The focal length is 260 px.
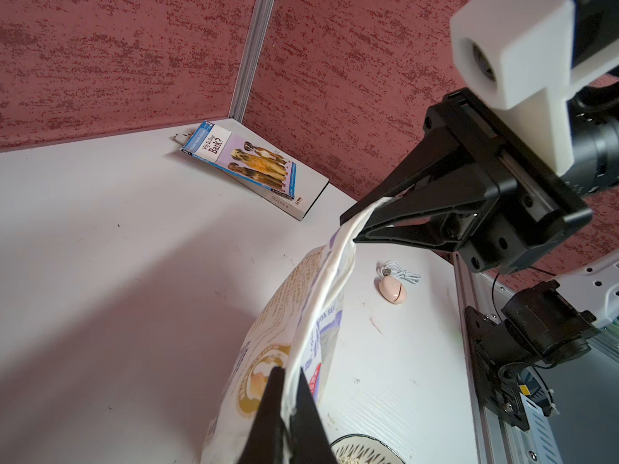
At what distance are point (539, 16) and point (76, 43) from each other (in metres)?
0.539

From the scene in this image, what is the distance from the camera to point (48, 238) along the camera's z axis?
26.8cm

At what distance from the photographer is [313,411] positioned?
0.236ft

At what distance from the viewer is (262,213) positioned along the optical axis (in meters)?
0.481

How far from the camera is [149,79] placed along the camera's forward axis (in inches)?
19.44

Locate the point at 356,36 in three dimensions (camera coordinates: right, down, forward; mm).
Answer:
(108, -433, 625)

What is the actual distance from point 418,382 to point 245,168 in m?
0.444

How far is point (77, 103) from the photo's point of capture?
0.401 m

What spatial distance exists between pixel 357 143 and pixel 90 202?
23.91 inches

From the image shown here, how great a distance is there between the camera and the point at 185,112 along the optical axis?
0.629 m

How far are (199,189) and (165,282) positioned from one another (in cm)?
19.9

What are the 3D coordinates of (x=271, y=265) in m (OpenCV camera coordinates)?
(-0.061, 0.048, 0.398)

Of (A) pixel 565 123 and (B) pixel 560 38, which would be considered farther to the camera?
(A) pixel 565 123

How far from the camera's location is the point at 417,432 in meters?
0.317

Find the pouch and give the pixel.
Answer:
(303,321)

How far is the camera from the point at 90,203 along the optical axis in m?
0.324

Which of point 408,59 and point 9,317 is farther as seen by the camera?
point 408,59

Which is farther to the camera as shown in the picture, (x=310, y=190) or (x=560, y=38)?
(x=310, y=190)
